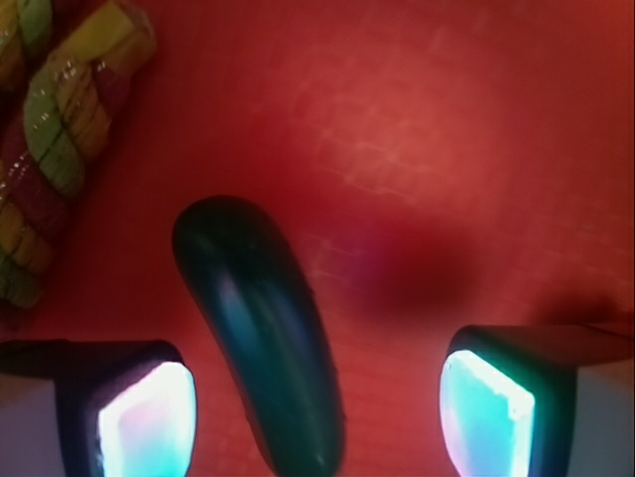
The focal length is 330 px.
Q: What is the distance between the pickle seen at <265, 333> and pixel <102, 172>, measured point to point? Give it in cm. Roughly is fine.
A: Around 5 cm.
Q: Find the depth of the pickle seen at <265, 333>. Give it in cm. Roughly is fine.
A: Around 6 cm.
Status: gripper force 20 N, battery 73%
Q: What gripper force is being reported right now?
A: The reported gripper force is 20 N.
Q: Measure pixel <357, 184> to pixel <303, 69>, straight line. Give it in cm. Roughly is fine.
A: Around 3 cm.
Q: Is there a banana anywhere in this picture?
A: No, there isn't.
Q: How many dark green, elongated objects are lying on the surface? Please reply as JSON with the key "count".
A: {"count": 1}
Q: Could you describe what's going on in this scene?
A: A smooth, dark green object shaped like a cucumber or pickle rests on a red surface, between two glowing gripper fingers at the bottom of the view. A multicoloured twisted rope with yellow, green and dark red strands lies in the upper left.
